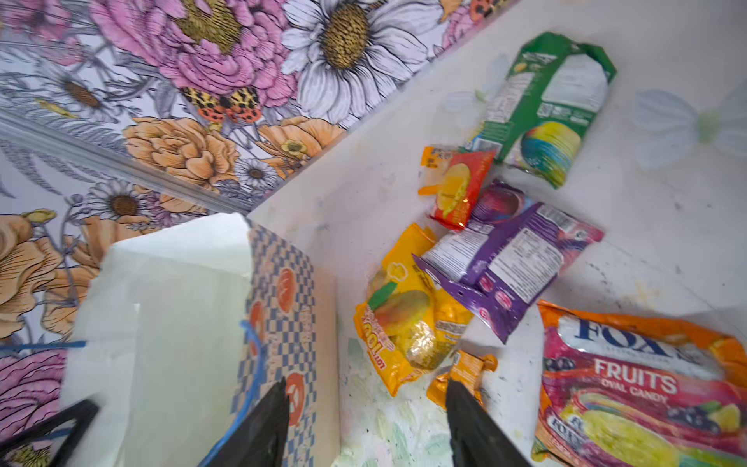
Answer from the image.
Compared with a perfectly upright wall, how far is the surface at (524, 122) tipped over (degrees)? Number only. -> 79
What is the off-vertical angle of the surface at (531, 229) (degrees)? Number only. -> 61
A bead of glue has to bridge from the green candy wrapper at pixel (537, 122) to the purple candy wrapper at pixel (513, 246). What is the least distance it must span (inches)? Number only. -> 0.8
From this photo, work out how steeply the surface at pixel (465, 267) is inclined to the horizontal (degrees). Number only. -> 8
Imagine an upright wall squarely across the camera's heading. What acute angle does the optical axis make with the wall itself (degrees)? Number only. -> 44
